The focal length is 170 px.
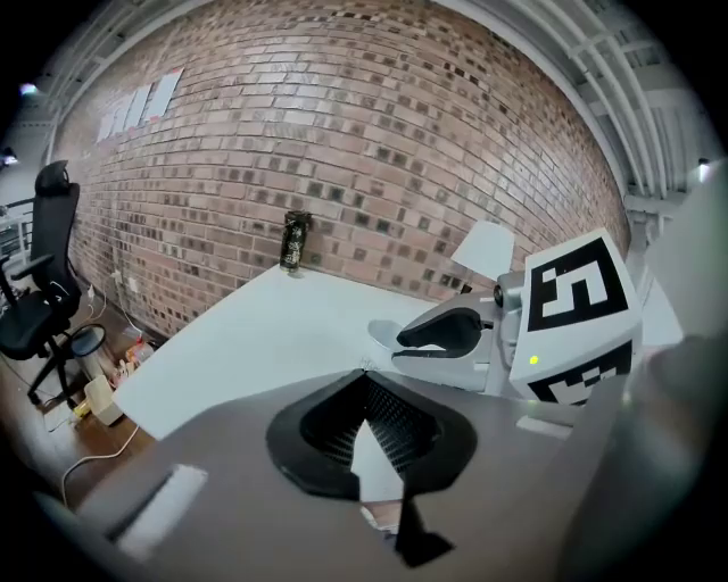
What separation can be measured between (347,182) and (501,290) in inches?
23.10

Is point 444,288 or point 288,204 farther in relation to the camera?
point 444,288

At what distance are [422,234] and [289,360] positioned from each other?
0.594 meters

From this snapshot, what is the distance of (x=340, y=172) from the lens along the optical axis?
0.521m

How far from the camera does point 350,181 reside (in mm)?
535

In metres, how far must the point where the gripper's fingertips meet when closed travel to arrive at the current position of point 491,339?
0.089

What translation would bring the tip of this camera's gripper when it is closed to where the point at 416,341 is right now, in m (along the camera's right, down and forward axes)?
(0.051, 0.005, 0.070)

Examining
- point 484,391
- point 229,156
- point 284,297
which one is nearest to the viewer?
point 484,391

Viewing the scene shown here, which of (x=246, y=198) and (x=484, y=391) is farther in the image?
(x=246, y=198)

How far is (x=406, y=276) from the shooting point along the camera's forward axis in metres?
0.671

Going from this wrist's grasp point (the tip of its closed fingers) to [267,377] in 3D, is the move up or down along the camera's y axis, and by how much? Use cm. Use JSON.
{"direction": "down", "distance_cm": 6.6}

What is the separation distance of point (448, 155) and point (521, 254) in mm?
586

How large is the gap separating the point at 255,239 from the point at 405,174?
60.4 cm

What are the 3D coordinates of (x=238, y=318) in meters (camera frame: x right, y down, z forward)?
(-0.232, 0.056, 0.275)

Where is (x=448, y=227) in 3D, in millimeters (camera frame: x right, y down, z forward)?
(331, -237, 608)

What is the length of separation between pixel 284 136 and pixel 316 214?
31.6cm

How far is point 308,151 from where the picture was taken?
1.595ft

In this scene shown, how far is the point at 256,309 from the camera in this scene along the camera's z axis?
31.7 centimetres

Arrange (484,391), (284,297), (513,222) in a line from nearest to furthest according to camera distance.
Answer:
(484,391) → (284,297) → (513,222)

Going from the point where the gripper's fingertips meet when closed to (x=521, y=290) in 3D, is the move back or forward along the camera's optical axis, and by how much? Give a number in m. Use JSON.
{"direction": "back", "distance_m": 0.019}

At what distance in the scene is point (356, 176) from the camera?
53.0cm

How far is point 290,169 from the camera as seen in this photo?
0.505 meters

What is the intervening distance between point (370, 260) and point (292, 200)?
0.357 meters

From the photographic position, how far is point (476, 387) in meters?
0.099

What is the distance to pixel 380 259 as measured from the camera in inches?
25.21

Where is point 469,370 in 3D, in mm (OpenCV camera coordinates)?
(78, 60, 108)
